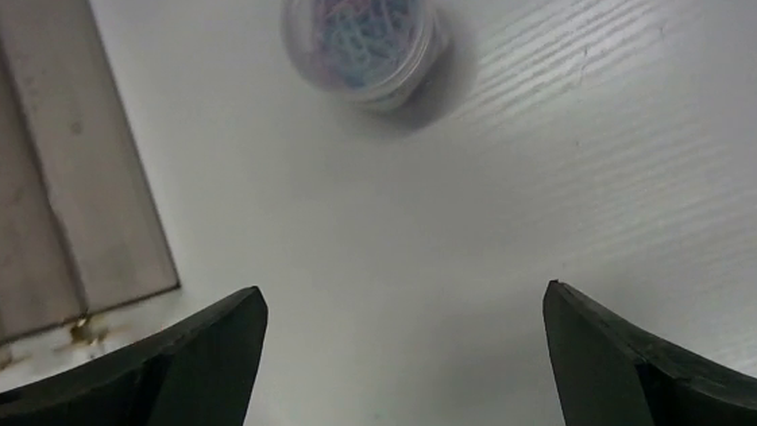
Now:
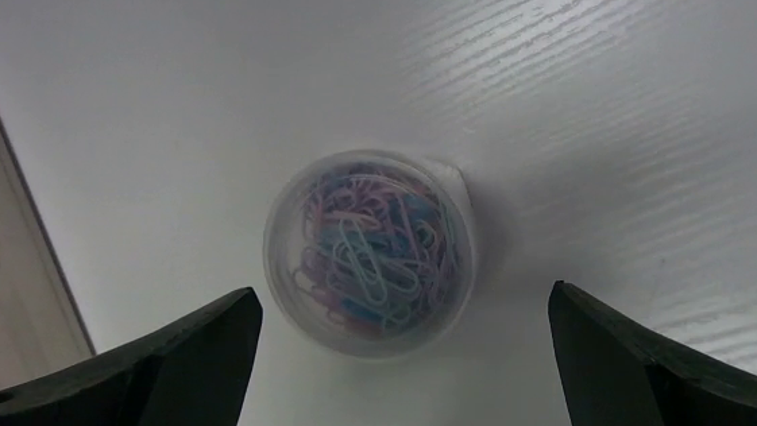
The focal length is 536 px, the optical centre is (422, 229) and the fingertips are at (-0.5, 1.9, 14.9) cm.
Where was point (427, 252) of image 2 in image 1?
[398, 32]
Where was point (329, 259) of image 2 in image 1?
[330, 44]
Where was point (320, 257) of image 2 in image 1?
[323, 44]
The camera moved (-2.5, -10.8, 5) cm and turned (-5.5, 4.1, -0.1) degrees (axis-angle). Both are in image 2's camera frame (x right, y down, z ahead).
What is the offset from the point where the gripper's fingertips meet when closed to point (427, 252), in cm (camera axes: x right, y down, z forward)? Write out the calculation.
Match in image 1: (398, 32)
Lens distortion: small
Without the rotation = (398, 32) rotated by (5.5, -4.1, 0.1) degrees = (358, -30)
Disparity in y = -30 - 252 = -282 px
Pixels from centre = -30 - 229 = -259 px
Depth = (focal length × move down - pixels from centre × move ahead) / disparity = (536 × (-10.8) - (-259) × 5) / (-282) = (-5788.8 - (-1295)) / (-282) = -4493.8 / (-282) = 15.9 cm
Right of the camera = (x - centre x) × depth / focal length = (427 - 422) × 15.9 / 536 = 0.1 cm
Down from the camera = (y - centre y) × depth / focal length = (252 - 229) × 15.9 / 536 = 0.7 cm
From the fingertips = (right, down, depth) - fingertips = (0.1, 0.7, 15.9) - (-0.5, 1.9, 14.9) = (0.6, -1.2, 1.0) cm
If I closed now, would that point be between the fingertips? no
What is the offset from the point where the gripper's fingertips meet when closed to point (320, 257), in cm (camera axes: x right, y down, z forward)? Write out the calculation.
Match in image 1: (323, 44)
Lens distortion: small
Without the rotation = (323, 44) rotated by (5.5, -4.1, 0.1) degrees = (278, -20)
Disparity in y = -20 - 257 = -277 px
Pixels from centre = -20 - 229 = -249 px
Depth = (focal length × move down - pixels from centre × move ahead) / disparity = (536 × (-10.8) - (-249) × 5) / (-277) = (-5788.8 - (-1245)) / (-277) = -4543.8 / (-277) = 16.4 cm
Right of the camera = (x - centre x) × depth / focal length = (320 - 422) × 16.4 / 536 = -3.1 cm
Down from the camera = (y - centre y) × depth / focal length = (257 - 229) × 16.4 / 536 = 0.9 cm
From the fingertips = (right, down, depth) - fingertips = (-3.1, 0.9, 16.4) - (-0.5, 1.9, 14.9) = (-2.6, -1.0, 1.5) cm
If I closed now, would that point be between the fingertips? no
